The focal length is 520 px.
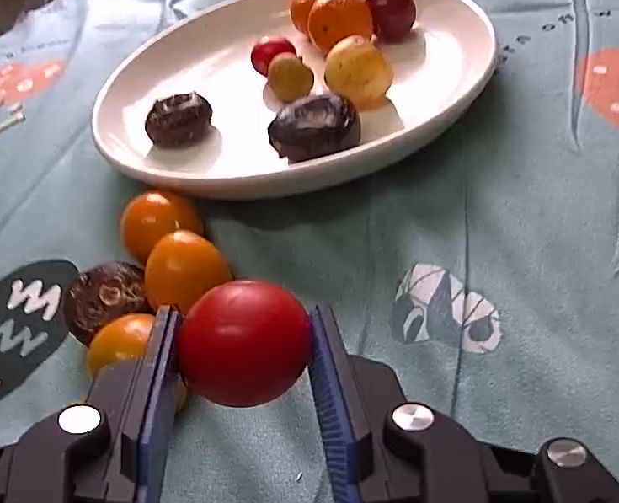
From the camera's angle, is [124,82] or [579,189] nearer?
[579,189]

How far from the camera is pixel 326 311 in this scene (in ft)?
0.383

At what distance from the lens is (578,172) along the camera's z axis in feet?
0.688

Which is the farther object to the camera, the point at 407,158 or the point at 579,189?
the point at 407,158

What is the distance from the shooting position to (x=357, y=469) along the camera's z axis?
72mm

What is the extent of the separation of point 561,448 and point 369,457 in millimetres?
30

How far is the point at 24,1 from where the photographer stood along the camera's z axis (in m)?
1.214

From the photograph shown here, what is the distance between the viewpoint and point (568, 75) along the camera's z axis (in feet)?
0.845

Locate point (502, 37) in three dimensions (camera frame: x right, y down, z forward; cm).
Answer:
(13.1, -13.6, 30.4)

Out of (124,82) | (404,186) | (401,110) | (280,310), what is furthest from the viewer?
(124,82)

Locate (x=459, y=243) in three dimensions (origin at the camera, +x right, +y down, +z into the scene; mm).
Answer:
(61, -2, 205)

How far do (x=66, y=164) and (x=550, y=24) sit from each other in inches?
13.66

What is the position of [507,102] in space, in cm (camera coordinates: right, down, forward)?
(10.9, -7.7, 25.8)

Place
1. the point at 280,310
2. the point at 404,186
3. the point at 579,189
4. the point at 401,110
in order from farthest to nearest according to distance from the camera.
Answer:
the point at 401,110 → the point at 404,186 → the point at 579,189 → the point at 280,310

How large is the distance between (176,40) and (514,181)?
28.1 cm

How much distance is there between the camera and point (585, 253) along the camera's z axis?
7.18 inches

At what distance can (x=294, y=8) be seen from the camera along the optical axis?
35.2 centimetres

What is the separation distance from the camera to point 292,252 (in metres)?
0.227

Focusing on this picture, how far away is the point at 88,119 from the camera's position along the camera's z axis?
362 millimetres

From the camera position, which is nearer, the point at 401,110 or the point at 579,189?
the point at 579,189

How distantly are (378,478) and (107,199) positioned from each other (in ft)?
0.859

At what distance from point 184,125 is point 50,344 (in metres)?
0.146

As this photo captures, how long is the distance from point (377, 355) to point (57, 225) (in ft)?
0.676
